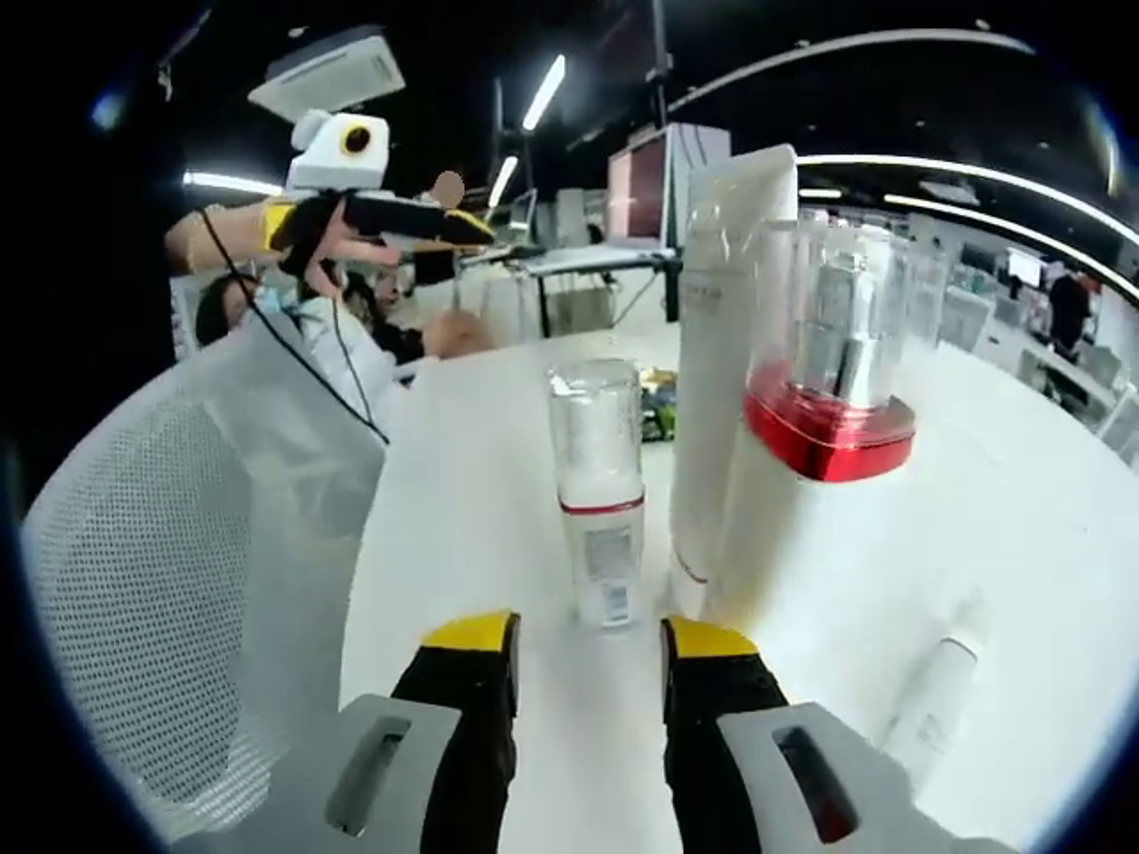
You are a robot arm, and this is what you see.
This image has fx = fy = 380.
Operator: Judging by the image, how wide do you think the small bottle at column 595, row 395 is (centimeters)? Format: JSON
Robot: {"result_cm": 2.7}
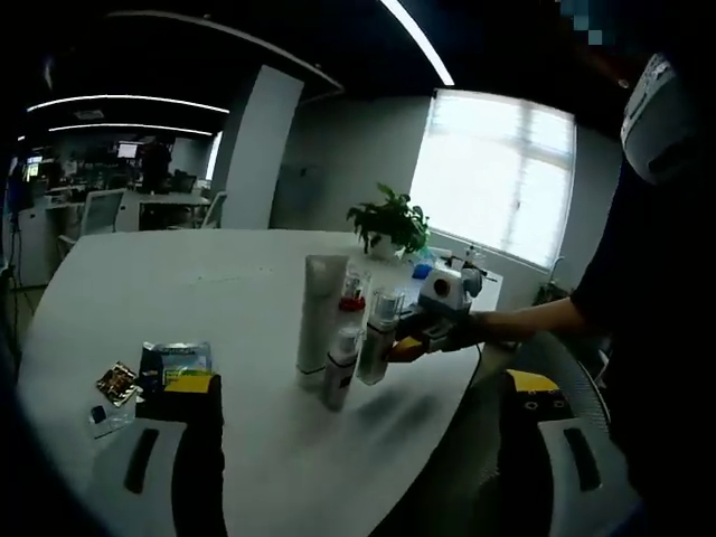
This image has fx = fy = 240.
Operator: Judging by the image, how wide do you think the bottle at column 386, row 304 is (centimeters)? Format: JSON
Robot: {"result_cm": 3.1}
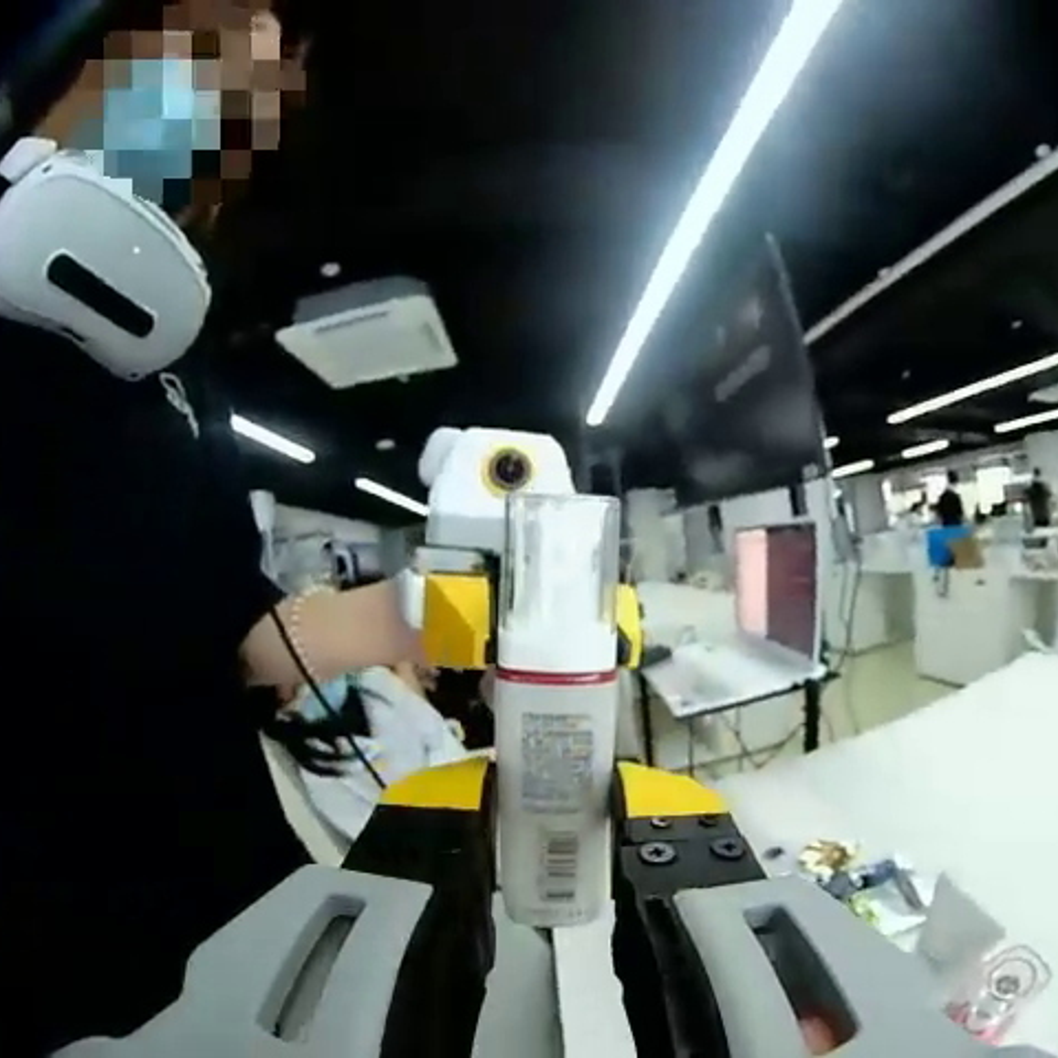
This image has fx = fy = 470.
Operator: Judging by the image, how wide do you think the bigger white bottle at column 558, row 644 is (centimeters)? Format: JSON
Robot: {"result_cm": 2.8}
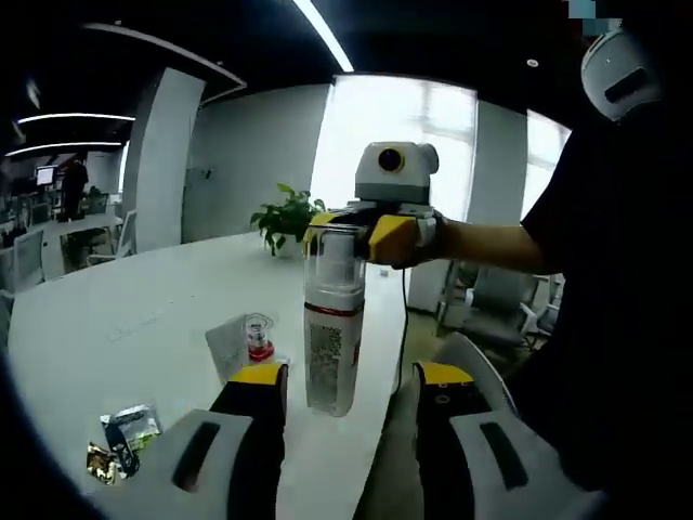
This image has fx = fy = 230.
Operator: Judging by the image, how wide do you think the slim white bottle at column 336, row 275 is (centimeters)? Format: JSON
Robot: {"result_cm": 2.9}
